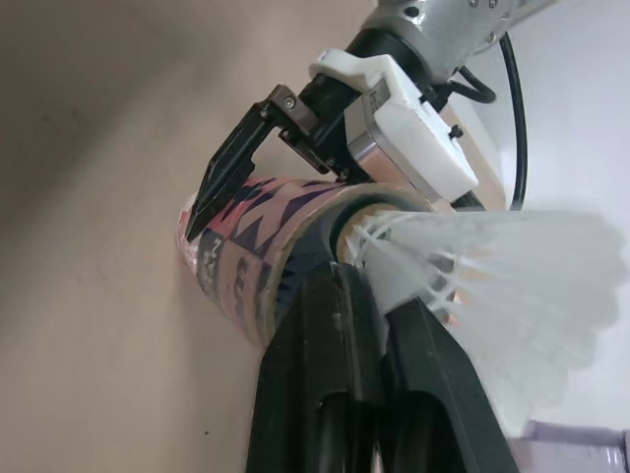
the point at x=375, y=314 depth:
7.3 centimeters
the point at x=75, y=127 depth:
20.2 centimeters
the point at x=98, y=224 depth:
19.8 centimeters
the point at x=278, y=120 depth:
17.7 centimeters
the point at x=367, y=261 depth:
9.2 centimeters
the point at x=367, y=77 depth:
15.1 centimeters
